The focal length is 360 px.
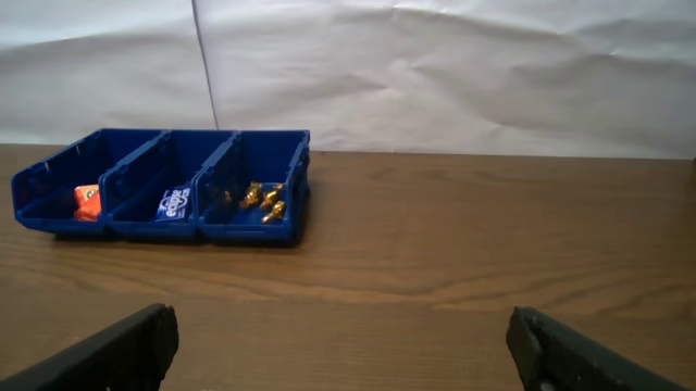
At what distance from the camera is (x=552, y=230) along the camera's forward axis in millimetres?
419

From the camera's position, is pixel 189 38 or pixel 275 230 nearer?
pixel 275 230

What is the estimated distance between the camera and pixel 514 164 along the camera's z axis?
576 mm

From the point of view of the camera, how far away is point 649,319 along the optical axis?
304 mm

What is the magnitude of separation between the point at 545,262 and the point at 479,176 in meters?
0.197

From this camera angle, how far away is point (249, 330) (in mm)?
295

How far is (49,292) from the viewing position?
1.095 feet

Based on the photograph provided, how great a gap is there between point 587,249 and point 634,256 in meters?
0.045

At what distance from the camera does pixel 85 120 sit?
62.5 centimetres

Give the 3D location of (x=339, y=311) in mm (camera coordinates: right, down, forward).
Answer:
(-6, 99, 314)

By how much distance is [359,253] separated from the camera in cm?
38.4

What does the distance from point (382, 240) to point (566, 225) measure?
0.227 meters

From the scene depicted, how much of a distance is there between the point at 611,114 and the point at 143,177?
681mm

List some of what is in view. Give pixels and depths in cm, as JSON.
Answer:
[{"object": "white backdrop", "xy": [435, 65], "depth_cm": 52.9}, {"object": "tray", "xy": [288, 224], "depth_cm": 37.2}]

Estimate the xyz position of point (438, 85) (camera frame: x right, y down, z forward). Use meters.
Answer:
(0.142, -0.174, 0.544)

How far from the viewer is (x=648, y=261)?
14.57 inches

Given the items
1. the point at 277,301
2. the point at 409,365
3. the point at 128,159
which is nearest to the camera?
the point at 409,365

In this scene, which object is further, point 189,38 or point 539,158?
point 539,158
